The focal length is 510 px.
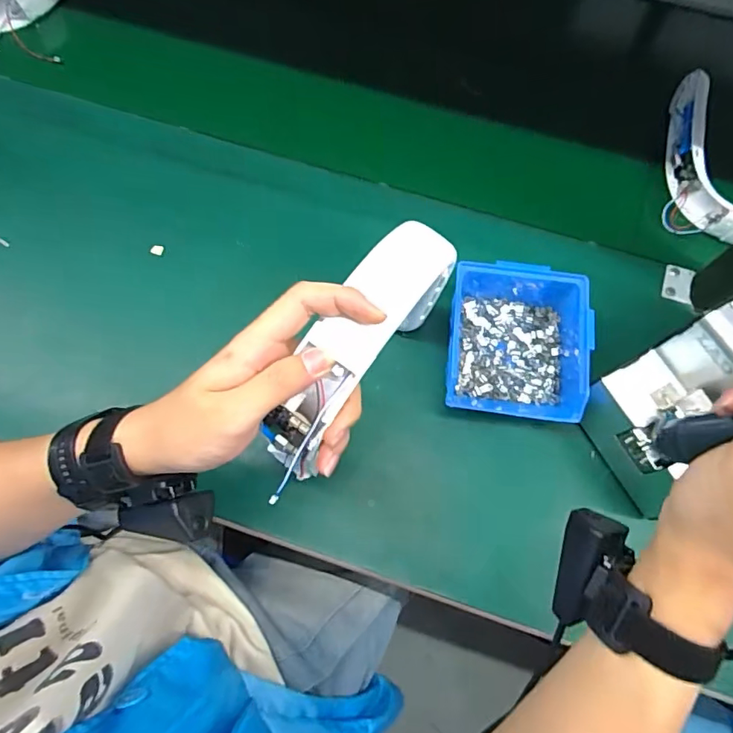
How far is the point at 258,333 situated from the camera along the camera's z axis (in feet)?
0.951

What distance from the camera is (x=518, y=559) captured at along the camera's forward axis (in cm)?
45.7

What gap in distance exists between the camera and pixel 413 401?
0.497 m

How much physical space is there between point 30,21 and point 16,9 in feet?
0.064

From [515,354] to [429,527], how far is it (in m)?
0.186

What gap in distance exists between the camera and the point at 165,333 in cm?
53.0

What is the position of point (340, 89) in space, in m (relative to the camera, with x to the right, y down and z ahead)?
(-0.034, -0.356, 0.653)

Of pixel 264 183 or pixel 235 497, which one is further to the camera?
pixel 264 183

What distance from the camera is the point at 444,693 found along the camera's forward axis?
1115mm

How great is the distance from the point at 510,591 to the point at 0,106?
0.761 m

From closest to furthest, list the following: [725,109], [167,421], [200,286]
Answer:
[167,421]
[200,286]
[725,109]

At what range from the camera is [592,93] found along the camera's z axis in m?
1.466

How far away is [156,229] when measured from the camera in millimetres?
550

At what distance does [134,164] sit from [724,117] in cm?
153.2

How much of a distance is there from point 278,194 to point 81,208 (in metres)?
0.220

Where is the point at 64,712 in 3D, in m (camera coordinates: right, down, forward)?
(-0.157, 0.179, 0.263)

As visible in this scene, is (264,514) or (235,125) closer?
(264,514)

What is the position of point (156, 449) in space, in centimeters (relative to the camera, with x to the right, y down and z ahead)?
(-12.6, 5.0, 30.5)

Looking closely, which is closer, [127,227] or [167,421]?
[167,421]

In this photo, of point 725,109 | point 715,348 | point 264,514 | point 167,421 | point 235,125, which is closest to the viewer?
point 167,421

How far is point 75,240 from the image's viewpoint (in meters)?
0.550

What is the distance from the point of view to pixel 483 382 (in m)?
0.483

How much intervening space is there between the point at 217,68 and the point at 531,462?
2.059 ft
